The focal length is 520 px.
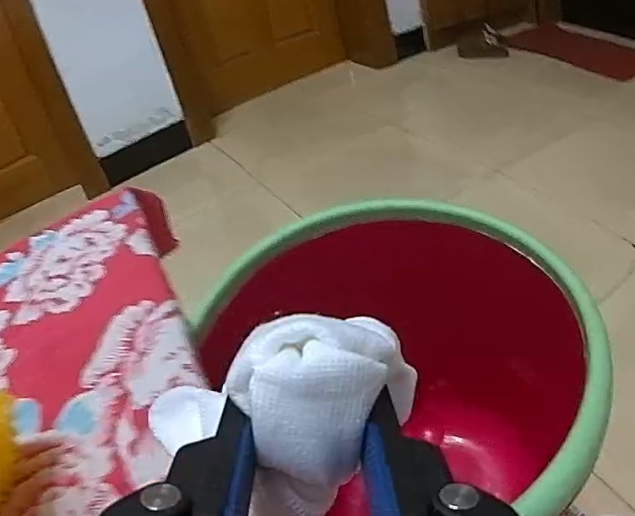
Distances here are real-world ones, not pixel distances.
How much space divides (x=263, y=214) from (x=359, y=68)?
1124 millimetres

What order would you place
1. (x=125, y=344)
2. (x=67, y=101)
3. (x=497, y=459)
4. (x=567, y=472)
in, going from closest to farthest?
(x=567, y=472) → (x=125, y=344) → (x=497, y=459) → (x=67, y=101)

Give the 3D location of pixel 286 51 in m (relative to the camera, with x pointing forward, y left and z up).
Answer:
(2.177, 0.133, 0.915)

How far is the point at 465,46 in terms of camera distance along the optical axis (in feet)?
6.89

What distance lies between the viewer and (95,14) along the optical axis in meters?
1.50

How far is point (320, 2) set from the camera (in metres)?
2.15

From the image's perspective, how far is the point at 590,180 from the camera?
121.9cm

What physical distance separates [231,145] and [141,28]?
0.55 m

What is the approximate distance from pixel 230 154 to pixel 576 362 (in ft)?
5.49

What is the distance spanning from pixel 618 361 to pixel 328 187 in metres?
0.92

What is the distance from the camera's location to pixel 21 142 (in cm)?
175.8

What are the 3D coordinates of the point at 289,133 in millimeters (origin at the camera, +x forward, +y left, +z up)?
(1818, 100, 446)

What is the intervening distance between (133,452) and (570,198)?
1.22 meters

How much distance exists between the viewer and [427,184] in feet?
4.49

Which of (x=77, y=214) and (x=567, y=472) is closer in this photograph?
(x=567, y=472)

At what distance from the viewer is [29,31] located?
4.648 ft

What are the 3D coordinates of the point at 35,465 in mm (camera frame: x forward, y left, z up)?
(224, 145, -107)

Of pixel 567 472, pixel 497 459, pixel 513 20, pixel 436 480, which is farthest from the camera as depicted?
pixel 513 20

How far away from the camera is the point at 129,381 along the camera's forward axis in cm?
26.2

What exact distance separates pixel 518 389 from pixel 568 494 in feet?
0.66

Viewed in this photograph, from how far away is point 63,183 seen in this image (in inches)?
74.38

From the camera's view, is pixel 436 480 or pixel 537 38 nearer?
pixel 436 480
